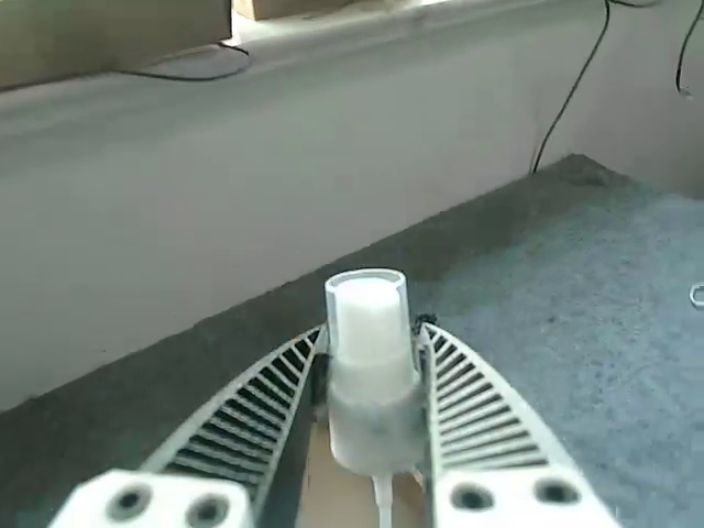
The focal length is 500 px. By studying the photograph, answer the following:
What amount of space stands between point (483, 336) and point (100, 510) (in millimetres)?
419

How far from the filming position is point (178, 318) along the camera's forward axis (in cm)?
49.7

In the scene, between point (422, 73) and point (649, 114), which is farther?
point (649, 114)

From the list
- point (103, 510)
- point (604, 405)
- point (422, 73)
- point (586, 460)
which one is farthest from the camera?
point (422, 73)

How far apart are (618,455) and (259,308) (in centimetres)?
34.4

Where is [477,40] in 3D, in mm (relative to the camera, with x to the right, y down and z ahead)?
(135, -239, 533)

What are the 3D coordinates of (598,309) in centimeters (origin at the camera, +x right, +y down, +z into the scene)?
(23.4, 4.4, 47.1)

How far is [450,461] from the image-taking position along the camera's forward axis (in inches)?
3.33

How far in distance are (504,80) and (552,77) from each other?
8.8 cm

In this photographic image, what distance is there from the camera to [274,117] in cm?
45.0

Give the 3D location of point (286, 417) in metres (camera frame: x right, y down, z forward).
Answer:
(-0.013, 0.031, 0.101)

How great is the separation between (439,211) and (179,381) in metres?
0.368

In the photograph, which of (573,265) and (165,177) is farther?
(573,265)

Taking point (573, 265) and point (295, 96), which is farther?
point (573, 265)

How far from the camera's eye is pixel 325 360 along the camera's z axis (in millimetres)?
125

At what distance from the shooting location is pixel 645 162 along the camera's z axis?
2.837ft

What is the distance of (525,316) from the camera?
473 millimetres

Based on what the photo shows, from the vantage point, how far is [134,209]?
16.63 inches

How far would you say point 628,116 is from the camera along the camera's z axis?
76.6cm

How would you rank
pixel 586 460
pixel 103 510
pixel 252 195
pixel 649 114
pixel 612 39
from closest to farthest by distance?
pixel 103 510
pixel 586 460
pixel 252 195
pixel 612 39
pixel 649 114

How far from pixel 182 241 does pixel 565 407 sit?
35.7cm

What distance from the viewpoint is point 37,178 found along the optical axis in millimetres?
372

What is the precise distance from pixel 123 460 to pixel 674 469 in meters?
0.403
